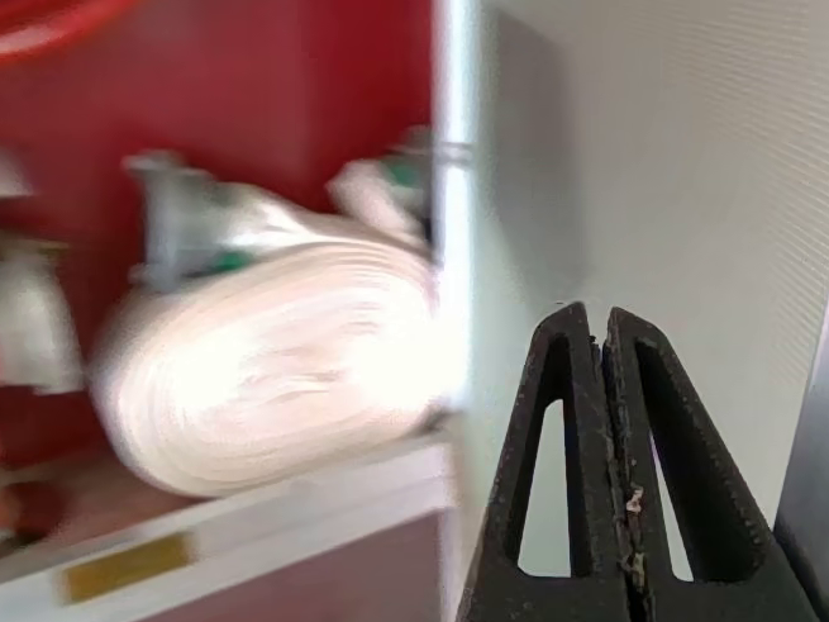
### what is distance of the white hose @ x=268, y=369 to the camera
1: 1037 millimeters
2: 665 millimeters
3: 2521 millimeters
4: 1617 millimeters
2

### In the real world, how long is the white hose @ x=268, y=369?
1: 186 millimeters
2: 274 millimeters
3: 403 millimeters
2

